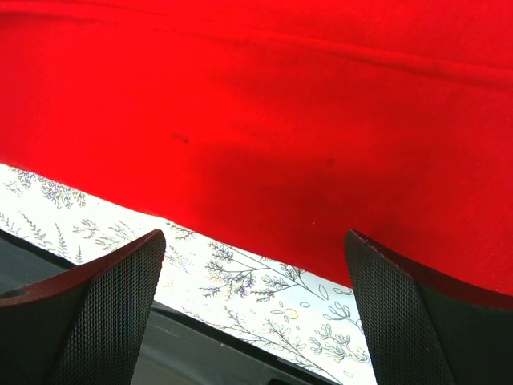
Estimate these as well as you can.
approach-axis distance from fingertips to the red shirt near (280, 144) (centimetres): 4.2
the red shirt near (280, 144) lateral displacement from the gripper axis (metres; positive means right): 0.013
